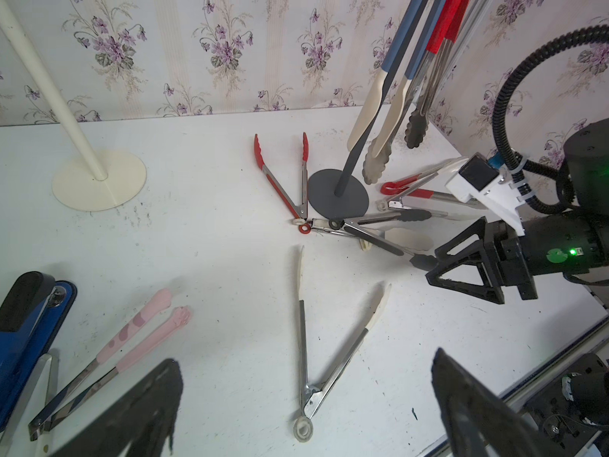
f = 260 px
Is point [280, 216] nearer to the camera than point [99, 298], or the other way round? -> point [99, 298]
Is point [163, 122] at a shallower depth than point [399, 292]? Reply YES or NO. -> NO
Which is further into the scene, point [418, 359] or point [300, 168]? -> point [300, 168]
